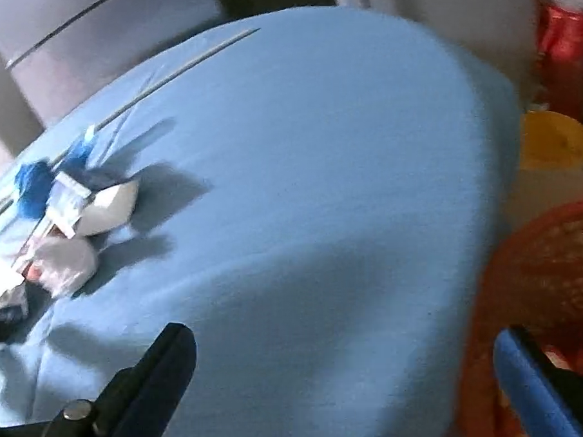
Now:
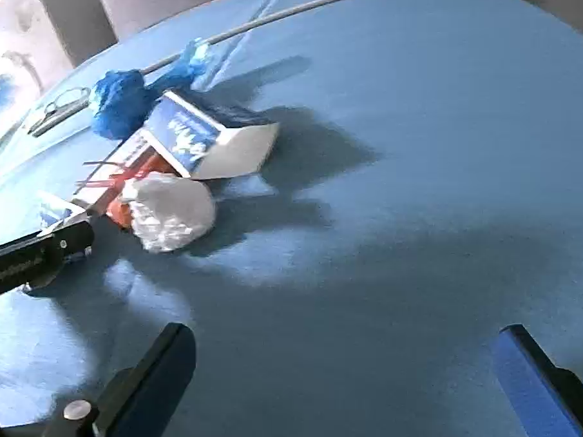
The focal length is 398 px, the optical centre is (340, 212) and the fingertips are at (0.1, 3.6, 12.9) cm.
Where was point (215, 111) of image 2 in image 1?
[88, 180]
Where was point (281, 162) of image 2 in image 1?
[143, 210]
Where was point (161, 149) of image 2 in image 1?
[55, 219]
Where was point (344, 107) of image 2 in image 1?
[195, 153]
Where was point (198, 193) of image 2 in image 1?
[79, 246]
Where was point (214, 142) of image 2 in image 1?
[86, 205]
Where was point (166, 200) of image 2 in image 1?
[59, 256]
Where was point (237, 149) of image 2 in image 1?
[106, 207]
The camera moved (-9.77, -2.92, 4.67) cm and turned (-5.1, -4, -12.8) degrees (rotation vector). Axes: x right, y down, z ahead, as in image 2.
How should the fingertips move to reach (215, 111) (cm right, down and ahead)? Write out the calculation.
Match in image 1: (88, 180)
Lens distortion: too large to triangulate
Depth ≈ 26.0 cm
Right of the camera ≈ -8.7 cm
Down from the camera ≈ -7.0 cm
Offset = (right, down, depth) - fingertips = (-8.7, -7.0, 26.0) - (0.1, 3.6, 12.9) = (-8.8, -10.6, 13.1) cm
Would closing now pinch that exact spot? no
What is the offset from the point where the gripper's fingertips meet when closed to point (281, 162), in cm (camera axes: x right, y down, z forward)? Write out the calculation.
Match in image 1: (143, 210)
Lens distortion: too large to triangulate
Depth ≈ 27.3 cm
Right of the camera = (x - centre x) × depth / focal length = (281 - 340) × 27.3 / 398 = -4.0 cm
Down from the camera = (y - centre y) × depth / focal length = (162 - 212) × 27.3 / 398 = -3.4 cm
Offset = (right, down, depth) - fingertips = (-4.0, -3.4, 27.3) - (0.1, 3.6, 12.9) = (-4.1, -7.0, 14.4) cm
Would closing now pinch that exact spot? no
